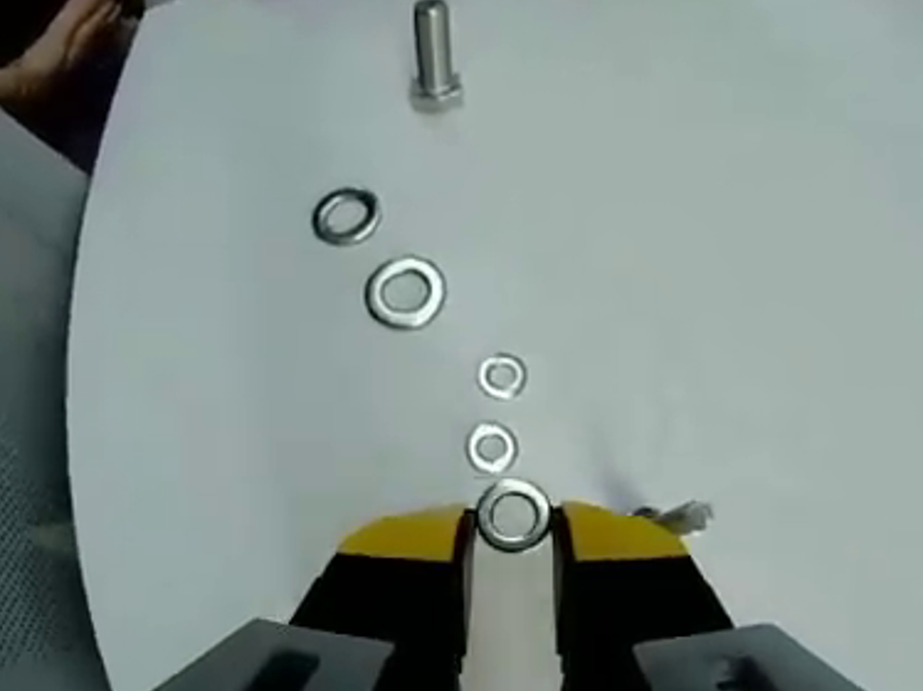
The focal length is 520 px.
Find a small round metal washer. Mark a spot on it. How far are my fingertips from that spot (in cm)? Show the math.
Where the fingertips would meet: pixel (530, 489), depth ≈ 12.8 cm
Small round metal washer: pixel (401, 317), depth ≈ 22.9 cm
Ahead = object depth - fingertip depth = 22.9 - 12.8 = 10.1 cm
Right of the fingertips ≈ -5.0 cm
Down from the fingertips ≈ -3.7 cm
Distance = √(ahead² + right² + down²) = √(10.1² + (-5.0)² + (-3.7)²) = 11.9 cm
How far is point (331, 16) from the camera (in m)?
0.378
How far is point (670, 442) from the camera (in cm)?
19.9
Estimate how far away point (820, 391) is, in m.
0.209
